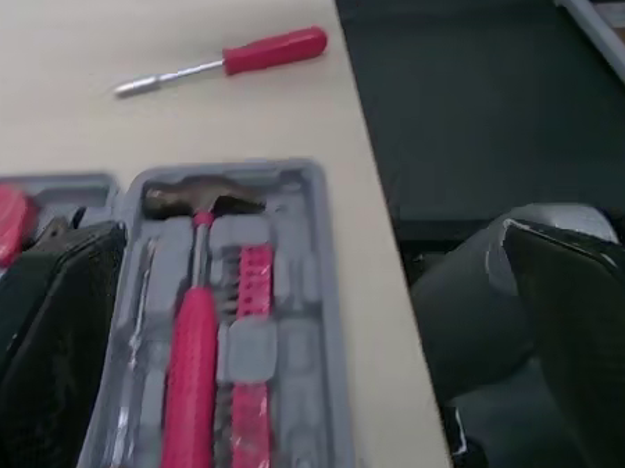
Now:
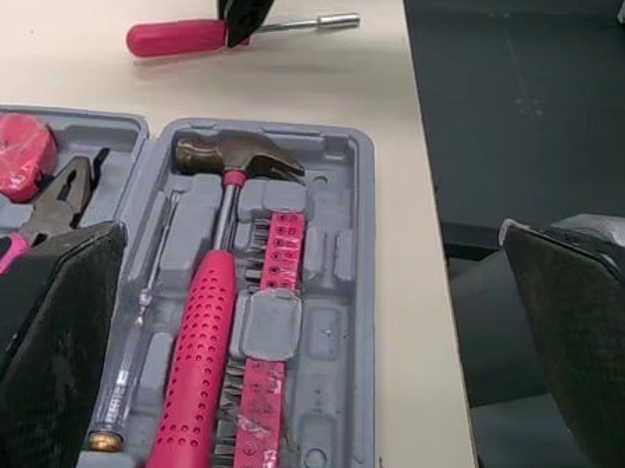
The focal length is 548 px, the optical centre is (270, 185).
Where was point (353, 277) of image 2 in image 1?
[319, 297]
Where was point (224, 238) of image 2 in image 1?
[200, 276]
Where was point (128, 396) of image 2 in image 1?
[131, 434]
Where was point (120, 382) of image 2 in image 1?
[121, 423]
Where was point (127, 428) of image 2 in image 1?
[133, 463]
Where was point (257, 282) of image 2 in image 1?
[234, 313]
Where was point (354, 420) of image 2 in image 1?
[333, 426]
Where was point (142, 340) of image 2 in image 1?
[137, 381]
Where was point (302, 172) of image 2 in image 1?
[263, 206]
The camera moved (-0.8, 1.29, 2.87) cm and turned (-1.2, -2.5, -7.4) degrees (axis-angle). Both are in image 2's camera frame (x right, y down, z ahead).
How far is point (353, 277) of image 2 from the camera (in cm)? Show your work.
In image 1: (319, 297)
Lens distortion: small
Corrected for the turn = (319, 297) rotated by (1.2, 2.5, 7.4) degrees = (329, 292)
Disparity in x = 329 - 353 = -24 px
Pixels from centre = 329 - 270 = 59 px
Depth = (focal length × move right - pixels from centre × move ahead) / disparity = (548 × (-0.8) - 59 × 2.87) / (-24) = (-438.4 - 169.33) / (-24) = -607.73 / (-24) = 25.3 cm
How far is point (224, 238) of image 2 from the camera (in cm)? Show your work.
In image 1: (200, 276)
Lens distortion: small
Corrected for the turn = (200, 276) rotated by (1.2, 2.5, 7.4) degrees = (214, 256)
Disparity in y = 256 - 238 = 18 px
Pixels from centre = 256 - 185 = 71 px
Depth = (focal length × move down - pixels from centre × move ahead) / disparity = (548 × 1.29 - 71 × 2.87) / 18 = (706.92 - 203.77) / 18 = 503.15 / 18 = 28.0 cm
